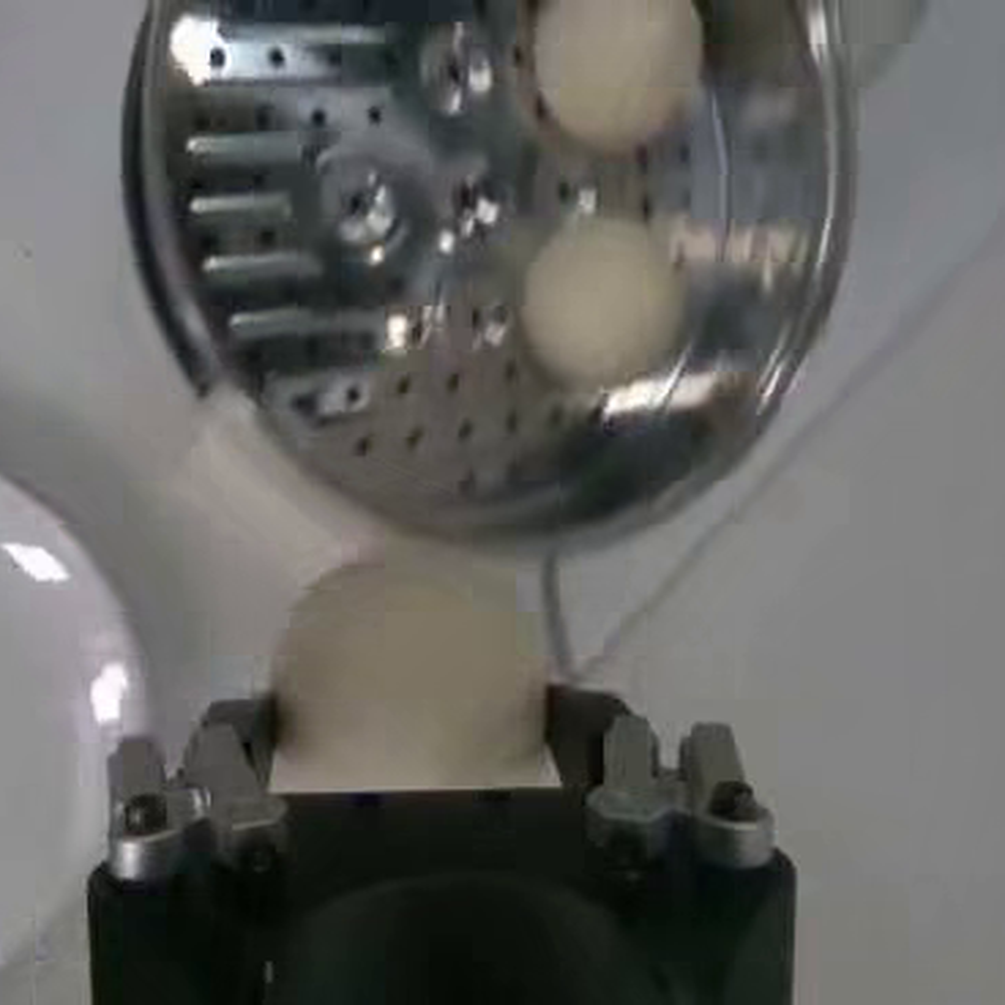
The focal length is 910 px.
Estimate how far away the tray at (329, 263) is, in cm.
37.7
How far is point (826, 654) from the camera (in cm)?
64.6
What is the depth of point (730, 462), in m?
0.376
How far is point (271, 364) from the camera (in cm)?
37.8
